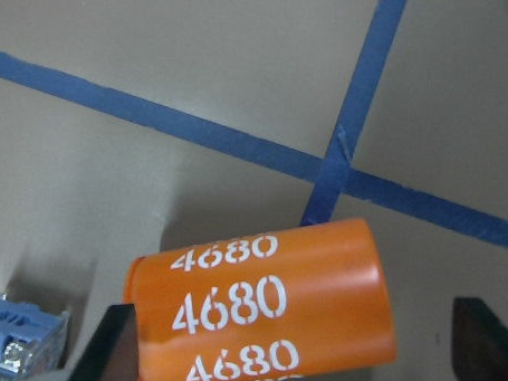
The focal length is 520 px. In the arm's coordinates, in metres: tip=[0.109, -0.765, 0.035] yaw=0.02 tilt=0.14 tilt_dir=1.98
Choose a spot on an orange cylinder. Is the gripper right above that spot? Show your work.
Orange cylinder: at (264, 310)
Where the gripper would land: (290, 313)
Gap right in the picture ≈ -0.007 m
Gap up in the picture ≈ 0.003 m
Picture right, in the arm's axes = (cos(yaw), sin(yaw)) = (cos(0.02), sin(0.02)) = (1.000, 0.020)
Picture up, in the arm's axes = (-sin(yaw), cos(yaw)) = (-0.020, 1.000)
Move = gap right · picture right + gap up · picture up = -0.007 · (1.000, 0.020) + 0.003 · (-0.020, 1.000) = (-0.007, 0.003) m
New position = tip + move = (0.109, -0.765) + (-0.007, 0.003) = (0.102, -0.762) m
Length of the move = √((-0.007)² + 0.003²) = 0.008 m
Lined up (within 0.02 m)? 0.008 < 0.02, so yes
